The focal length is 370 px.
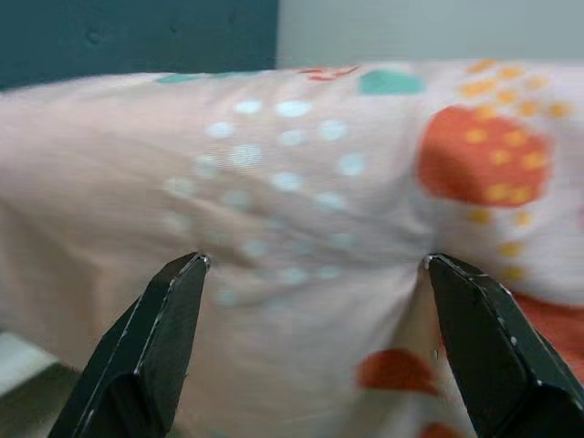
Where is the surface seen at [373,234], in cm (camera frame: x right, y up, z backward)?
(2.1, -0.5, -10.1)

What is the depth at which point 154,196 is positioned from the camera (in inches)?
4.16

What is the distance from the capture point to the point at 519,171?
97mm

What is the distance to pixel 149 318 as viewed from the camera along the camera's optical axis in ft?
0.254

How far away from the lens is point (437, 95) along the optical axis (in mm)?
99

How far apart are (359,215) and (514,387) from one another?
0.051m

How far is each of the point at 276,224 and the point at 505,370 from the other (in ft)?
0.202

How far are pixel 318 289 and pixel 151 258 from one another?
0.051m

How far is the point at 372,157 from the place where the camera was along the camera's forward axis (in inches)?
3.94

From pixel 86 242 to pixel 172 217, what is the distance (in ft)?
0.116

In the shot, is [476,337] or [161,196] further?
[161,196]

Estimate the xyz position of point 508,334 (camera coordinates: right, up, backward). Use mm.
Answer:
(43, -24, -74)

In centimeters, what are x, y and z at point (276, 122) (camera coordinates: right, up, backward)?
(-0.5, 2.6, -10.4)

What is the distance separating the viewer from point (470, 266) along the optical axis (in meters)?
0.095

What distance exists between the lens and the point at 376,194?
3.99 inches

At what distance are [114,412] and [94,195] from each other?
6.7 centimetres

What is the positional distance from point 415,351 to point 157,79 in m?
0.126

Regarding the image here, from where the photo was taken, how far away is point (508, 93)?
98 millimetres

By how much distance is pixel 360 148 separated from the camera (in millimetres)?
100

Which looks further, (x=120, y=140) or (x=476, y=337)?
(x=120, y=140)

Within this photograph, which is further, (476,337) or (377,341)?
(377,341)
